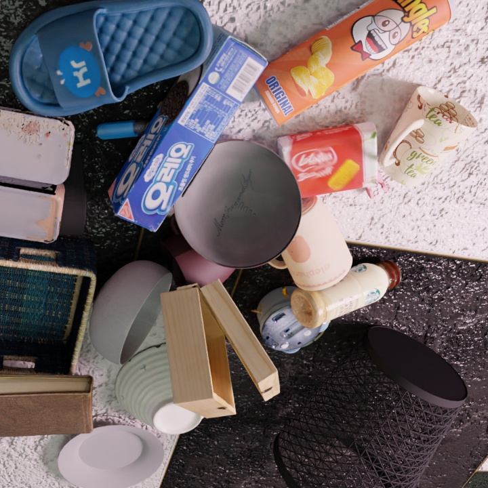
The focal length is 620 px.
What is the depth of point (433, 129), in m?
0.681
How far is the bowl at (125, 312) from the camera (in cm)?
78.6
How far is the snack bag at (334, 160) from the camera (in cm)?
74.4
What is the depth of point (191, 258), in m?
0.740
